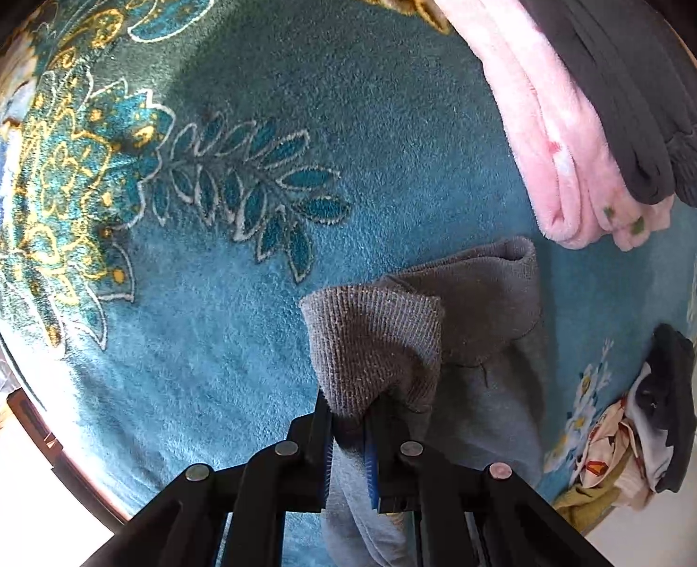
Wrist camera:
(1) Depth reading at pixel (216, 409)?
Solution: 0.132 m
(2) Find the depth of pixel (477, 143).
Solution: 0.128 m
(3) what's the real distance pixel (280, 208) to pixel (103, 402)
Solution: 0.158 m
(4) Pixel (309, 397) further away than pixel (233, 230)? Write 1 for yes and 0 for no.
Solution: 1
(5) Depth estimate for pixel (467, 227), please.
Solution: 0.136 m
